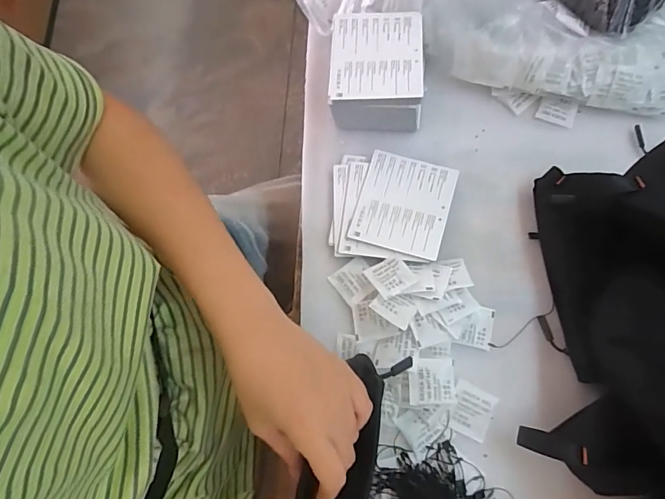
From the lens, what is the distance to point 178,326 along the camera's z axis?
364 millimetres

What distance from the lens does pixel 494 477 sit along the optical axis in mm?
362

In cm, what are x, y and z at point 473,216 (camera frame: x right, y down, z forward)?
(14.7, -3.5, 43.6)

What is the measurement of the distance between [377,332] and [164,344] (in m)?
0.180

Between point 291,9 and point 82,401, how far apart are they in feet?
5.854

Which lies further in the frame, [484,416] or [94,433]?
[484,416]

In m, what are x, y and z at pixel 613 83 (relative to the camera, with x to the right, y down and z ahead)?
(0.297, -0.175, 0.429)

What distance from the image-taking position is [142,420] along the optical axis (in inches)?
12.07

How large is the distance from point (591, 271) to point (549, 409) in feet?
0.425

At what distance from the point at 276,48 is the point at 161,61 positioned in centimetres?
49.4

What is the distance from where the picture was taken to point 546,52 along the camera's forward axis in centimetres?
42.9

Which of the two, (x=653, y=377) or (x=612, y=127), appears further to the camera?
(x=612, y=127)

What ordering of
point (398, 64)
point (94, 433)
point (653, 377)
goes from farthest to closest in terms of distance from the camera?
point (398, 64) → point (653, 377) → point (94, 433)

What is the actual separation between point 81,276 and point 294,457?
188 millimetres

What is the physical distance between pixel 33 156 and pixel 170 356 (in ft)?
0.564

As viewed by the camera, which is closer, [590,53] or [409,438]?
[409,438]

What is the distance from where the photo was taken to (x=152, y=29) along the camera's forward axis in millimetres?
1761

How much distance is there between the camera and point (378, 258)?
1.368 feet

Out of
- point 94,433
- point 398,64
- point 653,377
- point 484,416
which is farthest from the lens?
point 398,64

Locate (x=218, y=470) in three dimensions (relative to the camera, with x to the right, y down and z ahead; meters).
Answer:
(-0.096, 0.189, 0.378)

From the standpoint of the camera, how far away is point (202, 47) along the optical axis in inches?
66.70

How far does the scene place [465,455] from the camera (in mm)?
367

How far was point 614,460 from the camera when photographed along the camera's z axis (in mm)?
307
